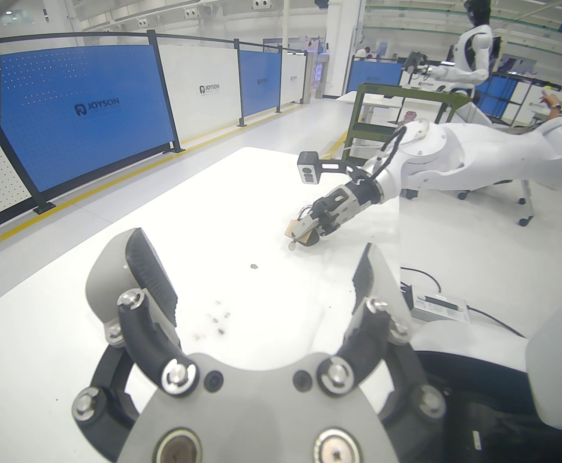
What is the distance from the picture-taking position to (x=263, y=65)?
340.7 cm

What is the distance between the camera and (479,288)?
1.054 meters

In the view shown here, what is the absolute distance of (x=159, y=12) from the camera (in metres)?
3.087

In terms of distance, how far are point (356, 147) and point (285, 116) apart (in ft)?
8.000

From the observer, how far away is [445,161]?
0.313 meters

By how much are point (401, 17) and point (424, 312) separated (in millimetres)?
5604

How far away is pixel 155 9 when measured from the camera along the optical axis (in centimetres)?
310.1

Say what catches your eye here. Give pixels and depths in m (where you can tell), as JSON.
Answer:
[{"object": "cable", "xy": [492, 318]}, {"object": "padlock", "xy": [290, 229], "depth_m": 0.384}]

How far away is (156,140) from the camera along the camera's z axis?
223.7cm

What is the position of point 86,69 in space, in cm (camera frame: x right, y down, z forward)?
(-140.3, -128.7, 149.4)

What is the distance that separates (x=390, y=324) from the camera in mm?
81

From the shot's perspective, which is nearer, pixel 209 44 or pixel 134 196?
pixel 134 196

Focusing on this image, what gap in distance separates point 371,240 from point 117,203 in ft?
6.134

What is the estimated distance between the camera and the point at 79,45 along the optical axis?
4.638 ft

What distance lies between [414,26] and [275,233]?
5817 millimetres

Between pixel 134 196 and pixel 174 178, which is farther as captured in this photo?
pixel 174 178

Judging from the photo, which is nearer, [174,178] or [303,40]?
[174,178]

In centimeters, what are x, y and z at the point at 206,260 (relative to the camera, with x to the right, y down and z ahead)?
(-10.9, 4.9, 38.3)
